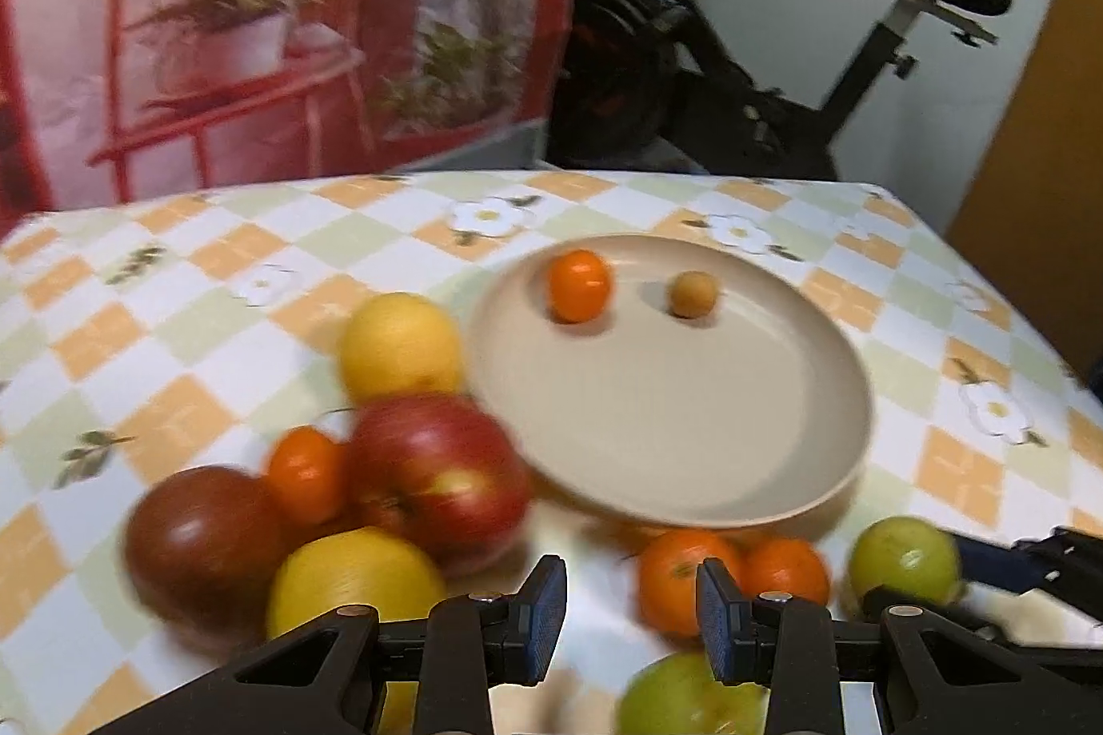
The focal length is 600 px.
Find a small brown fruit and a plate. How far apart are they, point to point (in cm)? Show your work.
Small brown fruit: pixel (695, 291), depth ≈ 31.5 cm
Plate: pixel (735, 417), depth ≈ 28.6 cm
Gap across the image ≈ 7.0 cm
Depth gap = 31.5 − 28.6 = 2.9 cm
Total distance = √(gap across the image² + depth gap²) = √(7.0² + 2.9²) = 7.6 cm
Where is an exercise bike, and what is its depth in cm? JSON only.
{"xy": [624, 93], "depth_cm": 119.2}
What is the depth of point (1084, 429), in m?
0.348
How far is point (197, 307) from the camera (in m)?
0.277
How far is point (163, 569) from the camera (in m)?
0.134
